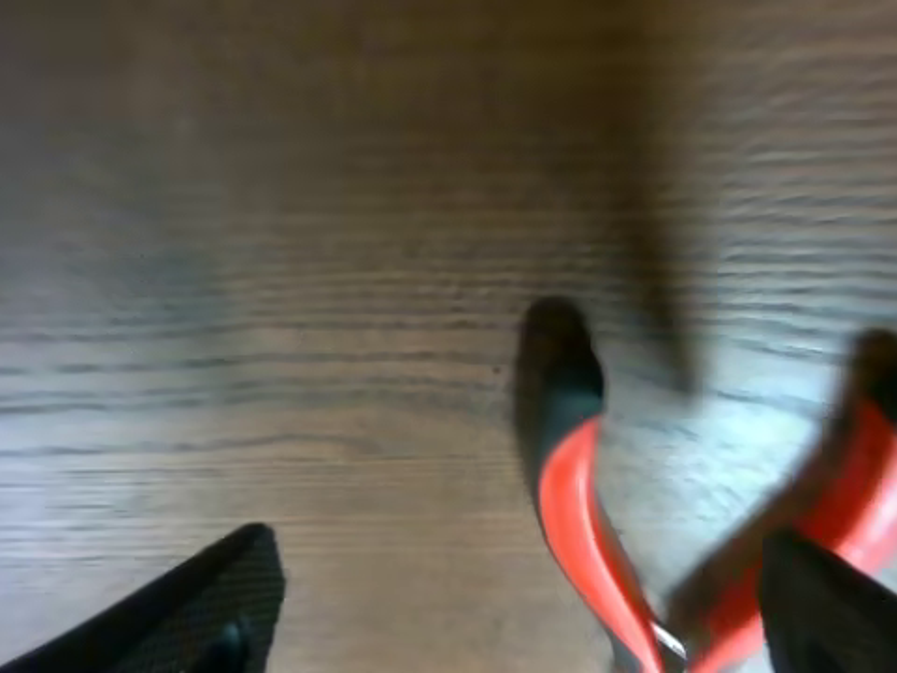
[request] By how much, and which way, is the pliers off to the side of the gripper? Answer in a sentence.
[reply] Relative to the jaws, the side-to-side position of the pliers is 2.4 inches to the right.
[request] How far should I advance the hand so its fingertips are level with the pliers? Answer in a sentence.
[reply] The approach-axis offset between the TCP and the pliers is 0.5 inches.
